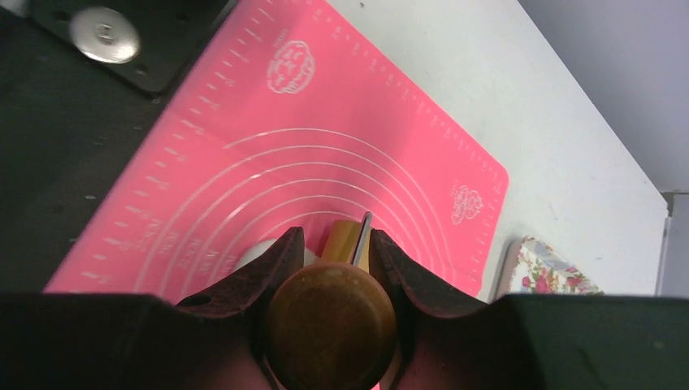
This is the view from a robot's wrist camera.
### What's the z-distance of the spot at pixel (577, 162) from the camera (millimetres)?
456 mm

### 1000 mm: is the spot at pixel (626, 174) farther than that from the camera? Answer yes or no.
No

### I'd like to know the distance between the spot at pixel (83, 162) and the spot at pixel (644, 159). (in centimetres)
78.1 cm

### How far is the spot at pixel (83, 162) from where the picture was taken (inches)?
7.2 in

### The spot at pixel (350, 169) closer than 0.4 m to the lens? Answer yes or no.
Yes

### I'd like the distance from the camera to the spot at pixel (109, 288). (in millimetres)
185 mm

